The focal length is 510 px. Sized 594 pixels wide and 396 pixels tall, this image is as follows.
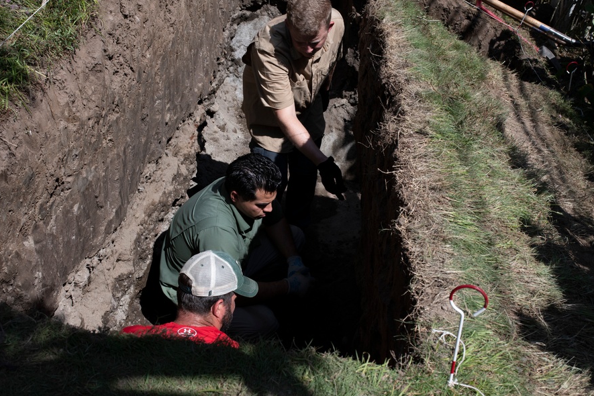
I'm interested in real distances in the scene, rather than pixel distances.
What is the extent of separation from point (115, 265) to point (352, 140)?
10.7ft

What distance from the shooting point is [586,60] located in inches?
212

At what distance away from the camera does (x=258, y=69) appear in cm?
348

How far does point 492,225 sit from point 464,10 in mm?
3217

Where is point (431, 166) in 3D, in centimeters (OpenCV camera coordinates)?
(84, -20, 325)

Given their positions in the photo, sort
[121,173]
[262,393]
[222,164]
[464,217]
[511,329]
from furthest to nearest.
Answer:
[222,164] → [121,173] → [464,217] → [511,329] → [262,393]

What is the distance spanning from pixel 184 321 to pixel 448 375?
1385 millimetres

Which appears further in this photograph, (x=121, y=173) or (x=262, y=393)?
(x=121, y=173)

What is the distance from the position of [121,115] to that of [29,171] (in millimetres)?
1042

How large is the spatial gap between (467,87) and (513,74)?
1032 mm

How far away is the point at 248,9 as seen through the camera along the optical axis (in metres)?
6.61

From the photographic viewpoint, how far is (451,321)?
2387 mm

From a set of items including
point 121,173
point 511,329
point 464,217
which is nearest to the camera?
point 511,329

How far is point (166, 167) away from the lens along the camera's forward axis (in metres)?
4.53

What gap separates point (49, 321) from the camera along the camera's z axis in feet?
7.65

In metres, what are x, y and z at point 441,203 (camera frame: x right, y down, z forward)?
(0.85, 0.03, 3.03)

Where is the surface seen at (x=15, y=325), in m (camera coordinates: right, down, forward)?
(-1.27, 0.57, 2.27)

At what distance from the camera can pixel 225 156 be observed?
5.63 meters

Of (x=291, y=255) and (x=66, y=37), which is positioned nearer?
(x=66, y=37)

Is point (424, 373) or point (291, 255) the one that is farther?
point (291, 255)

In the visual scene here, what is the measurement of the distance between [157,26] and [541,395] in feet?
11.6

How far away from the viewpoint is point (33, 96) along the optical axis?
2.71 m

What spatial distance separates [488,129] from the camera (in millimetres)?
3929
